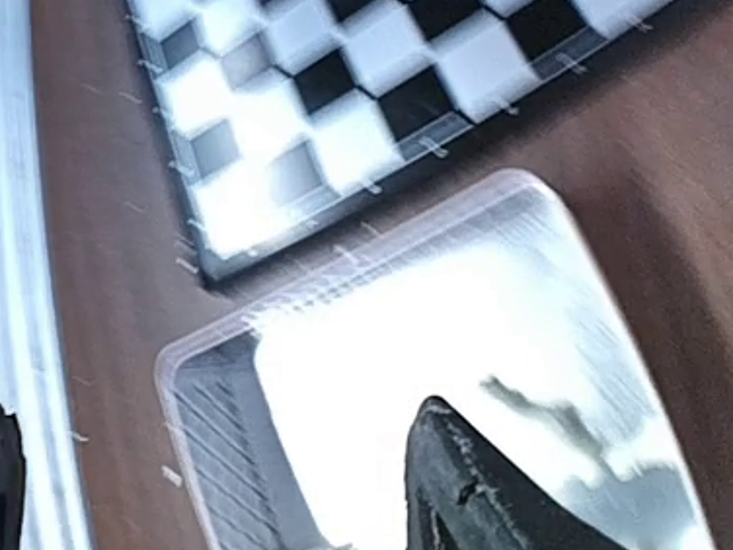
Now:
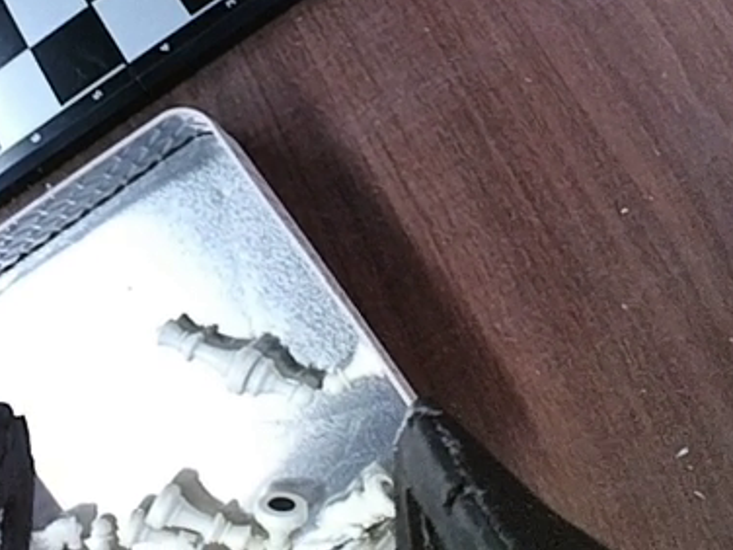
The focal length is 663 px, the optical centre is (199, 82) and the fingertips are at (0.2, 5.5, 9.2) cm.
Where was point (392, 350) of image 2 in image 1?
[683, 438]
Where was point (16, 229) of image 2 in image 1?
[337, 270]
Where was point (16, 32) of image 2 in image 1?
[347, 72]
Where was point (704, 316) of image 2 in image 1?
out of view
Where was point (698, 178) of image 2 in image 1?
out of view
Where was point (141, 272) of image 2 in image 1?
[453, 326]
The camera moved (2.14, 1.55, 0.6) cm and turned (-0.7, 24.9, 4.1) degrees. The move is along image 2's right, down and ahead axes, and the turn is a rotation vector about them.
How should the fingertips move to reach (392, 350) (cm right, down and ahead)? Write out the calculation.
Match in image 1: (683, 438)
Lens distortion: too large to triangulate
Depth: about 22.8 cm
Right of the camera: about 7.2 cm
Down from the camera: about 10.1 cm
From the fingertips = (right, down, depth) - fingertips = (7.2, 10.1, 22.8) - (0.2, 5.5, 9.2) = (7.0, 4.6, 13.6) cm
Between the fingers? no
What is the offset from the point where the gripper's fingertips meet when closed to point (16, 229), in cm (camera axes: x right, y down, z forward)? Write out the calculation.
Match in image 1: (337, 270)
Lens distortion: too large to triangulate
Depth: about 23.2 cm
Right of the camera: about -6.7 cm
Down from the camera: about 5.3 cm
From the fingertips = (right, down, depth) - fingertips = (-6.7, 5.3, 23.2) - (0.2, 5.5, 9.2) = (-6.9, -0.2, 14.0) cm
Between the fingers? no
